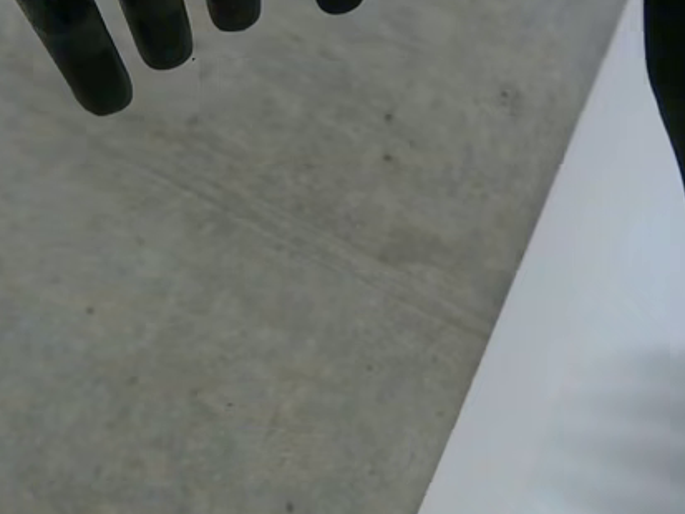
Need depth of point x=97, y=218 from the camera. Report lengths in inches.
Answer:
21.5 inches from the camera.
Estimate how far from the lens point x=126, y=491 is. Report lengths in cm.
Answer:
I'd say 51.7 centimeters.
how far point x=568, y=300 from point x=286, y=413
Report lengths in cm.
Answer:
My estimate is 24.6 centimeters.
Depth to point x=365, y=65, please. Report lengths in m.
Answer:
I'd say 0.606 meters.
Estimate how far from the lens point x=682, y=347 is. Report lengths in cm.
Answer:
Somewhere near 30.5 centimeters.
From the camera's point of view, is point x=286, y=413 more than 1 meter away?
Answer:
No
